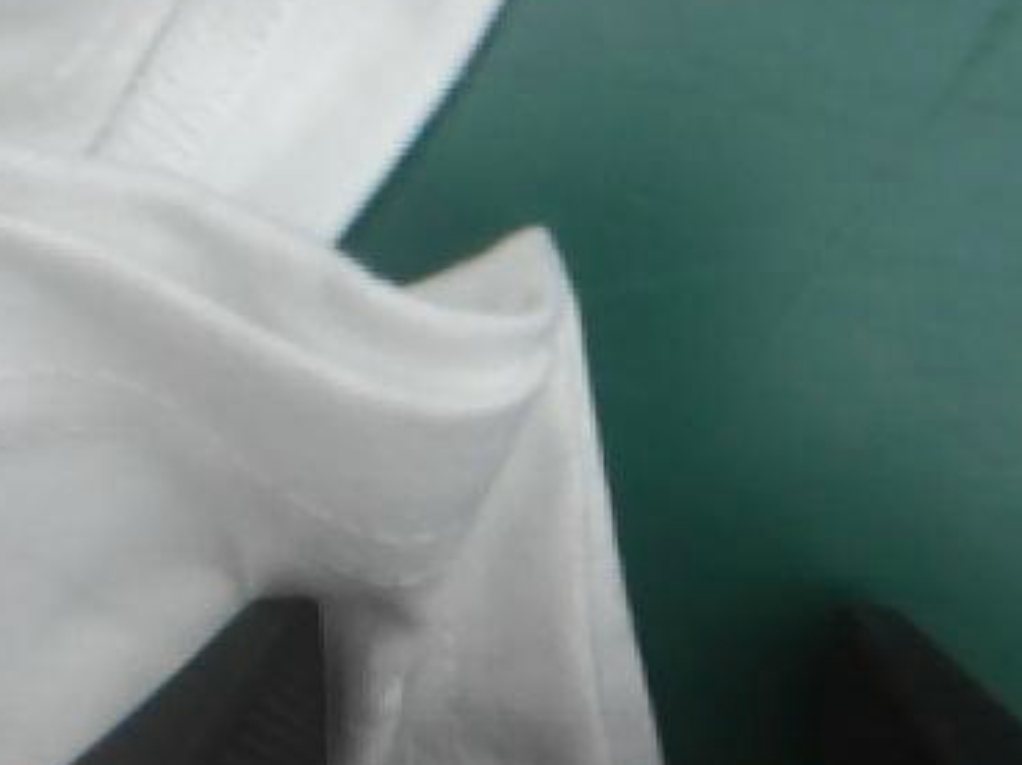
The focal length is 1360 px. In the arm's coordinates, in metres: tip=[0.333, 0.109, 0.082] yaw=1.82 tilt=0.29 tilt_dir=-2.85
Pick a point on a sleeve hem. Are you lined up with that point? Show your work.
Sleeve hem: pixel (505, 541)
Going straight down, the gripper lands at: (571, 700)
Gap right in the image: about -0.006 m
Gap up in the image: about 0.014 m
Image right, in the arm's axes = (cos(yaw), sin(yaw)) = (cos(1.82), sin(1.82)) = (-0.247, 0.969)
Image up, in the arm's axes = (-sin(yaw), cos(yaw)) = (-0.969, -0.247)
Move = gap right * image right + gap up * image up = -0.006 * (-0.247, 0.969) + 0.014 * (-0.969, -0.247) = (-0.012, -0.009) m
Target = tip + move = (0.333, 0.109) + (-0.012, -0.009) = (0.321, 0.100) m
Distance to move = sqrt((-0.012)^2 + (-0.009)^2) = 0.015 m
Lined up (within 0.02 m)? 0.015 < 0.02, so yes
